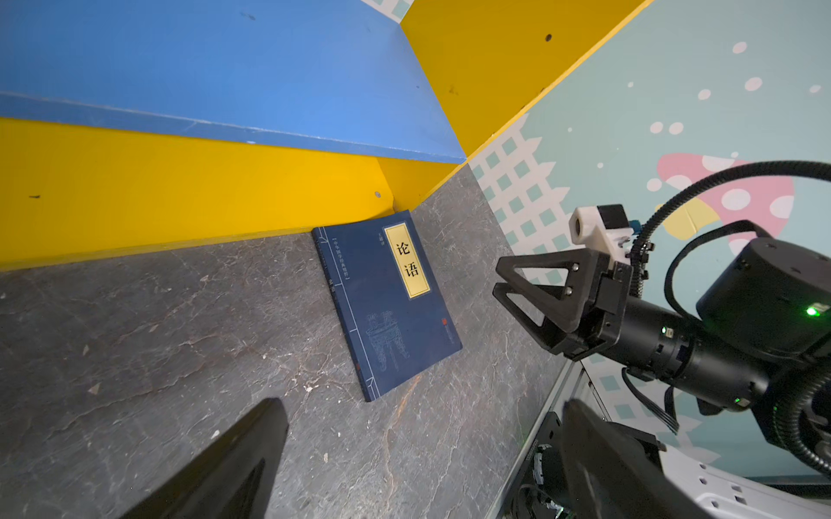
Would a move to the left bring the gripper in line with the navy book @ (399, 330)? Yes.
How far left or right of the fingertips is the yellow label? Left by 0.2 inches.
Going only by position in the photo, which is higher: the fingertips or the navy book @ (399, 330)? The navy book @ (399, 330).
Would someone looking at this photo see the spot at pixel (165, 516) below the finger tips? Yes.
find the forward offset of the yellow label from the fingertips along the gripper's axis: 10.3 inches.
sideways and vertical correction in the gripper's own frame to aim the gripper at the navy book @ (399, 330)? Left by 0.8 inches, down by 5.7 inches.
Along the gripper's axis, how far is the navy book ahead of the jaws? 8.1 inches.
